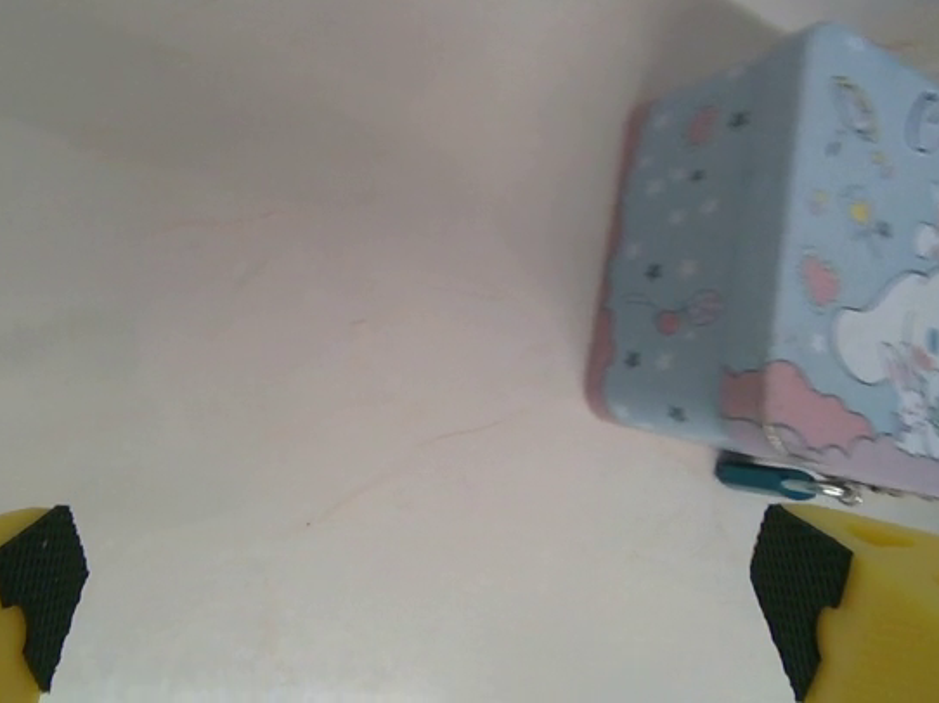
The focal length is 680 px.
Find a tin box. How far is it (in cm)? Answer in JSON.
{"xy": [782, 270], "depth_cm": 18.1}
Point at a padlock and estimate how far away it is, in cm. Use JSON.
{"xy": [763, 477], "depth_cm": 25.2}
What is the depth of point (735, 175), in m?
0.20
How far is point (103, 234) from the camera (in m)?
0.18
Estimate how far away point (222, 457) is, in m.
0.19
